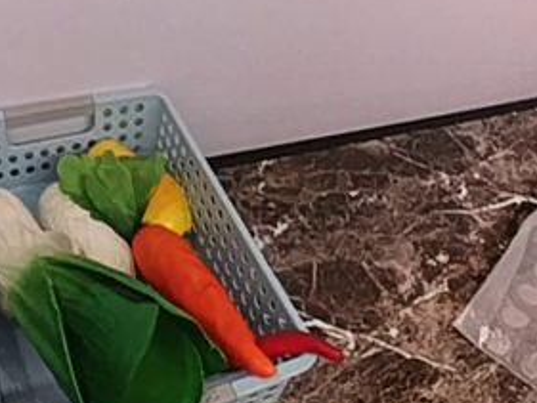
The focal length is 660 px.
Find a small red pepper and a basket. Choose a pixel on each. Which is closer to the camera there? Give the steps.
Small red pepper: pixel (279, 346), depth ≈ 39.9 cm
Basket: pixel (6, 149), depth ≈ 52.8 cm
Depths: 39.9 < 52.8
Closer to the camera: small red pepper
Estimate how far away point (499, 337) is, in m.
0.538
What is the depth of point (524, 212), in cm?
68.2
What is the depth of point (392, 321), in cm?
53.9
